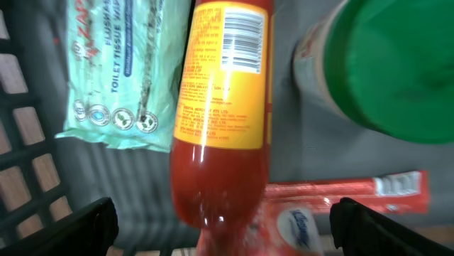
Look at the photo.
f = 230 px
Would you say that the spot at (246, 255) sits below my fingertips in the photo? yes
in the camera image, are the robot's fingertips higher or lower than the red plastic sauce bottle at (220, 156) lower
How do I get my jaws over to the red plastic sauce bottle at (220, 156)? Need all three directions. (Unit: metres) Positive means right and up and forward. [-0.003, 0.010, 0.025]
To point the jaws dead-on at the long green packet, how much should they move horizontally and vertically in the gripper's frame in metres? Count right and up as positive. [-0.059, 0.063]
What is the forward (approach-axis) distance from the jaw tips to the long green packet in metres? 0.074
